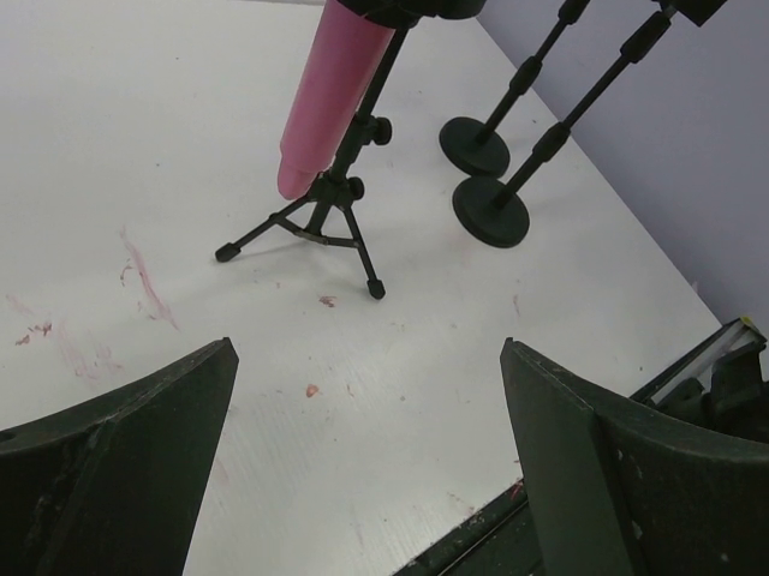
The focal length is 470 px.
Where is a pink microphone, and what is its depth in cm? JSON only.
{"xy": [351, 45], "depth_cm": 20.9}
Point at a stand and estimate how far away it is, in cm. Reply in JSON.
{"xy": [332, 191], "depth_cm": 41.1}
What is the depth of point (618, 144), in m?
0.789
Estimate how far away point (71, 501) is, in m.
0.074
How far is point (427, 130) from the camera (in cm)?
66.1
